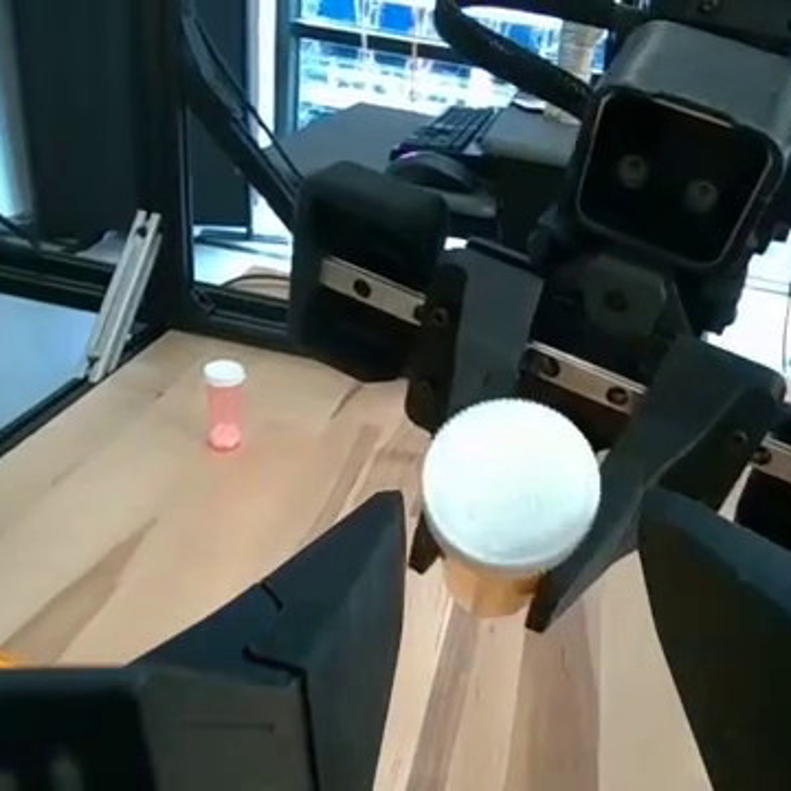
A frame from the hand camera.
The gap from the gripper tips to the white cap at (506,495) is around 9 millimeters.
